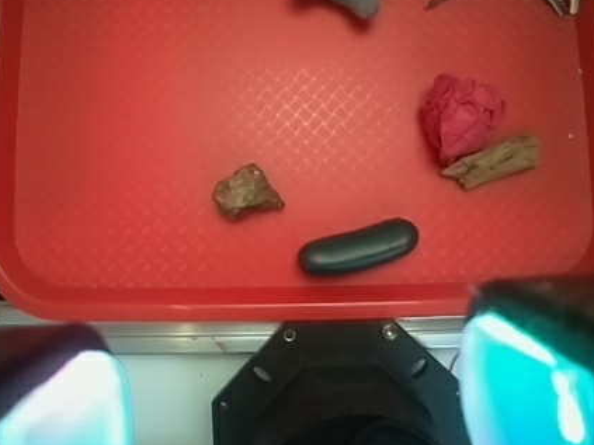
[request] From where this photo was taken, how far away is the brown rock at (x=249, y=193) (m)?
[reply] 0.279
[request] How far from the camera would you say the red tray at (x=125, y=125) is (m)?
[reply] 0.292
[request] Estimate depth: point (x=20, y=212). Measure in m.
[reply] 0.291
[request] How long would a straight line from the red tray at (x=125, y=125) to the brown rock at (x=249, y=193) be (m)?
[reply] 0.093
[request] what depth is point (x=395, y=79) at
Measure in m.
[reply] 0.296
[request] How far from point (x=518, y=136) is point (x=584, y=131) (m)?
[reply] 0.052
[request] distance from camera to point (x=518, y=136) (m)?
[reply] 0.292
